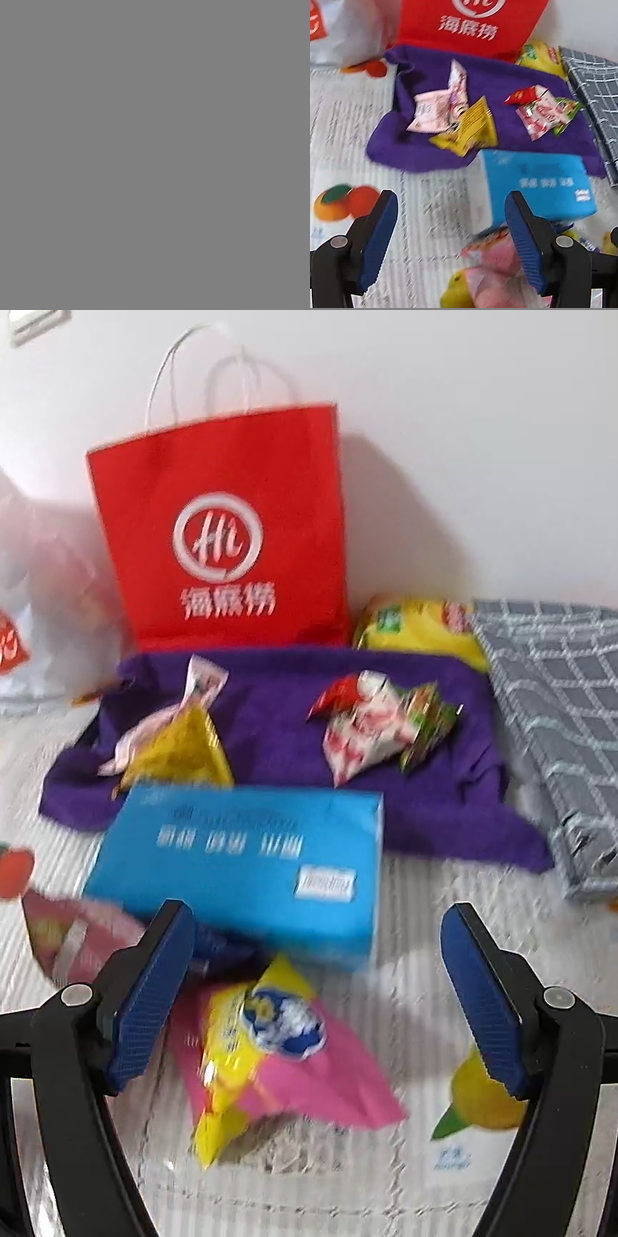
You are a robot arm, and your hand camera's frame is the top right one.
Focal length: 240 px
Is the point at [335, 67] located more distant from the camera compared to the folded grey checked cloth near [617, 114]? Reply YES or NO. NO
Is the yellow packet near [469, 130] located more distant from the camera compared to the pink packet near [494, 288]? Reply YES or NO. YES
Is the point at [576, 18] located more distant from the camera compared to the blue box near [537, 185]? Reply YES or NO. YES
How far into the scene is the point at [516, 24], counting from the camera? It's 0.349 meters away.
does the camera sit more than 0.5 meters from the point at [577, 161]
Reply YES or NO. NO
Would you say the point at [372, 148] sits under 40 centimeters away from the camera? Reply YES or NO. YES
